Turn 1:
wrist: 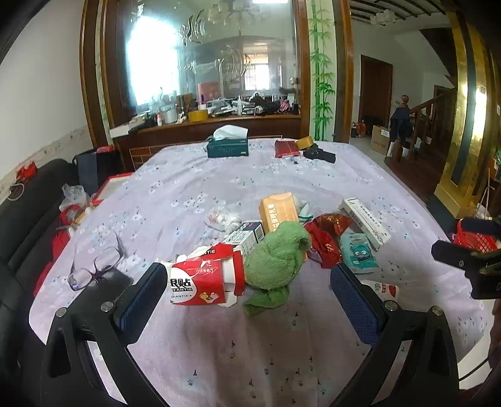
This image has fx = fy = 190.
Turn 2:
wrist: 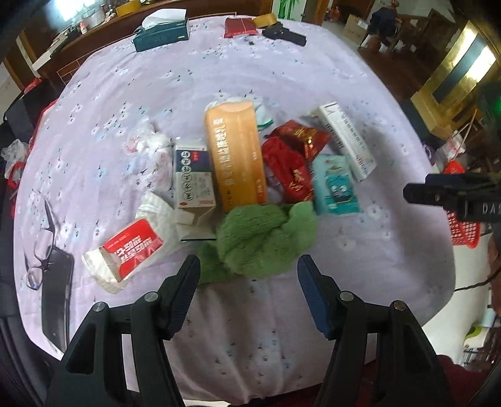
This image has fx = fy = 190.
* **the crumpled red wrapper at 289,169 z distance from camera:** 0.20 m
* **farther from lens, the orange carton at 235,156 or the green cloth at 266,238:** the orange carton
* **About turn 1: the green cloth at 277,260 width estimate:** 0.06 m
